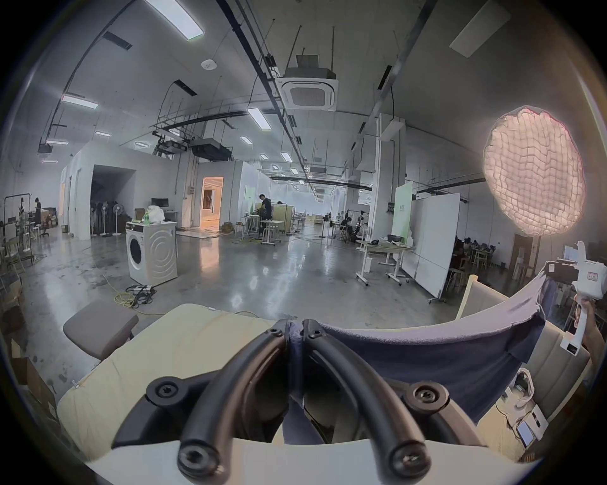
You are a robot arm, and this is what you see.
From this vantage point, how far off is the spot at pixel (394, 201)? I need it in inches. Somewhere near 217.5 inches.
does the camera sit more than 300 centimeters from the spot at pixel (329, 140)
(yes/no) yes
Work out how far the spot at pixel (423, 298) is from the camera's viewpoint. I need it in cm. Estimated at 252.9 centimeters.
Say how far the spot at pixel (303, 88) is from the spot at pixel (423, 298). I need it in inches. Somewhere around 161.0 inches.
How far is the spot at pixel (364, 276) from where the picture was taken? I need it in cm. About 351.5 centimeters from the camera.
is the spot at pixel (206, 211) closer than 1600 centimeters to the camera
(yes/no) yes
